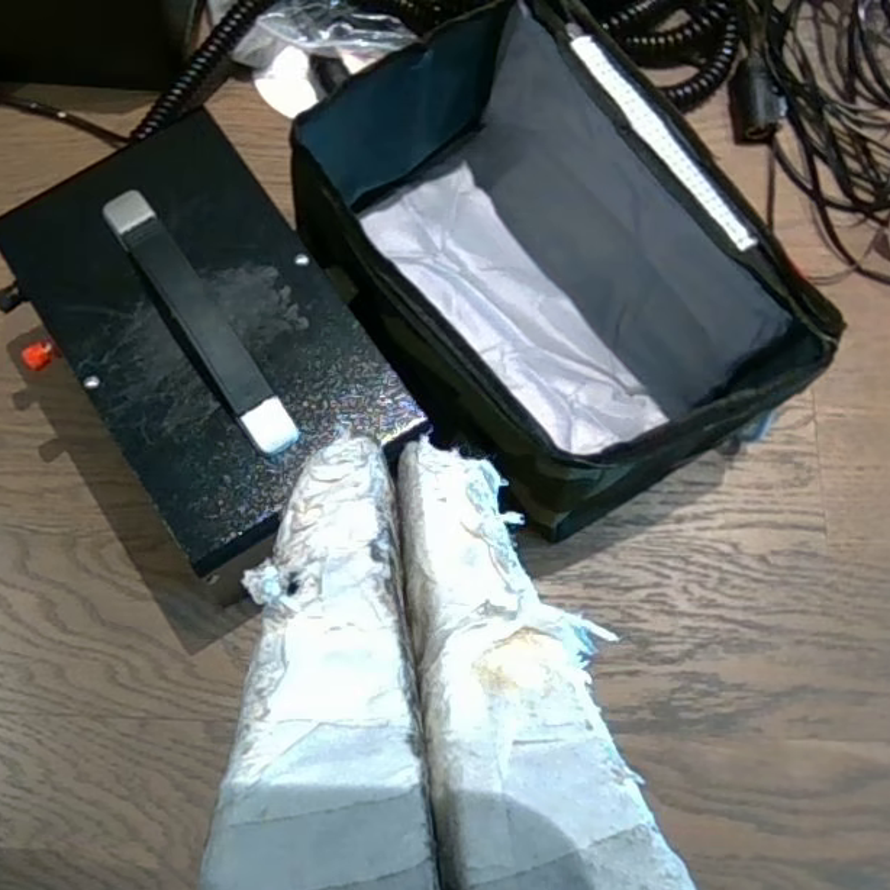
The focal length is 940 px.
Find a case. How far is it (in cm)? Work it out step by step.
Position in the image: (193, 341)
Opposite edges: (102, 417), (326, 278)
Size in the image = sqrt((326 - 102)^2 + (417 - 278)^2) = 264 px
Physical size ≈ 16.0 cm
Distance from the camera = focal length * physical size / size in the image = 940 * 16.0 / 264 = 57.0 cm
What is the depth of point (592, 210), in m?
0.687
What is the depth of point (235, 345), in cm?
55.1
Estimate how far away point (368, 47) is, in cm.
75.6
